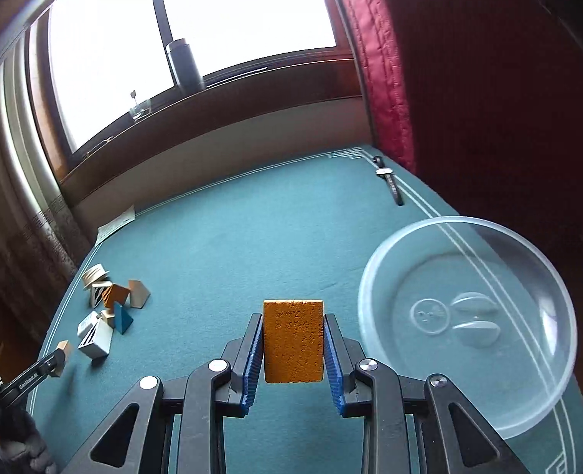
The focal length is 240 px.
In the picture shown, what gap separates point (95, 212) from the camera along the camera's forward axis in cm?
60.6

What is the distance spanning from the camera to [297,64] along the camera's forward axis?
0.482 m

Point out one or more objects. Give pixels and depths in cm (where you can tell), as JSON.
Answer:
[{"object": "orange block", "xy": [293, 340], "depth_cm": 10.6}, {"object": "clear plastic bowl", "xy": [374, 273]}, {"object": "wristwatch", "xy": [390, 179], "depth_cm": 35.2}]

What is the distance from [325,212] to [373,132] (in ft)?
1.013

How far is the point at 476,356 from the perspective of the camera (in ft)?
0.430

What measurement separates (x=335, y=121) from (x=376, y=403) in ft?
2.061

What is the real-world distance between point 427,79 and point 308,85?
31.5 cm

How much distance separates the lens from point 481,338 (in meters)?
0.140

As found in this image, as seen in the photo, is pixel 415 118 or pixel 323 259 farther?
pixel 415 118

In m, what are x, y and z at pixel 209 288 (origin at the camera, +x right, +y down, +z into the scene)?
(-0.101, 0.061, 0.271)

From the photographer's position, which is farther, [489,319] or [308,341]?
[489,319]

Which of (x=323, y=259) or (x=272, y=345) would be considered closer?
(x=272, y=345)

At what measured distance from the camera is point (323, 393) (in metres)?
0.150

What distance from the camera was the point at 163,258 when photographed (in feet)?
1.137

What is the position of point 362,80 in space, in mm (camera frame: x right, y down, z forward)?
(158, -364, 439)

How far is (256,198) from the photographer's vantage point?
427 mm

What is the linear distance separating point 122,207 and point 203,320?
61.7 cm

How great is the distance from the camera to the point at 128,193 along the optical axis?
596 millimetres
